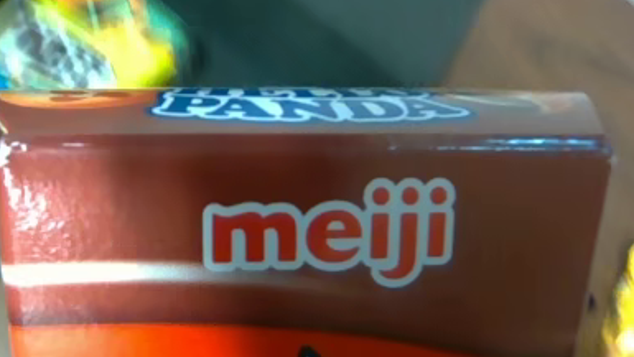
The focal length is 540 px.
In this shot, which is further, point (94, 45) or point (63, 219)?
point (94, 45)

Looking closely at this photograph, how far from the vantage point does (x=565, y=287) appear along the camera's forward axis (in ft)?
0.18

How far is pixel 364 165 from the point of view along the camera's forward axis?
0.167ft

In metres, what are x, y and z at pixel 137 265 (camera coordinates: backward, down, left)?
(-0.048, 0.008, 0.017)

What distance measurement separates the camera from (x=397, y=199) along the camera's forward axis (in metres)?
0.05

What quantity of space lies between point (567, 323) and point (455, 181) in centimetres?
2.0

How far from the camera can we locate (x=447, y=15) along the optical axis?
379mm

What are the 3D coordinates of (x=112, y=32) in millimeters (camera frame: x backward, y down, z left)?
(-271, -76, 106)

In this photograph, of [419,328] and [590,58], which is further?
[590,58]

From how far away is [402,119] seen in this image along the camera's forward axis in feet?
0.18

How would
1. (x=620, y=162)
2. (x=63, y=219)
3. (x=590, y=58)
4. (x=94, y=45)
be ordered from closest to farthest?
1. (x=63, y=219)
2. (x=94, y=45)
3. (x=620, y=162)
4. (x=590, y=58)

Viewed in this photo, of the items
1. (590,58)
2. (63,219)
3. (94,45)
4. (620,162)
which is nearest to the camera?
(63,219)

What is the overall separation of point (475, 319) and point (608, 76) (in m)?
0.42

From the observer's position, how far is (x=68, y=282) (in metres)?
0.05

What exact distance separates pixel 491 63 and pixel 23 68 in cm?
29.7

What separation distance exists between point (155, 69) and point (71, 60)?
4.1cm

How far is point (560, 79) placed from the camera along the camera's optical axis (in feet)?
1.32

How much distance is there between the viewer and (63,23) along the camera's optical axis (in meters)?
0.26

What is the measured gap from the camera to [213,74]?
1.026 ft

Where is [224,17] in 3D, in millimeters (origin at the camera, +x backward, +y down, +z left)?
(-315, -94, 55)

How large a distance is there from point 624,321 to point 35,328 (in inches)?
13.94
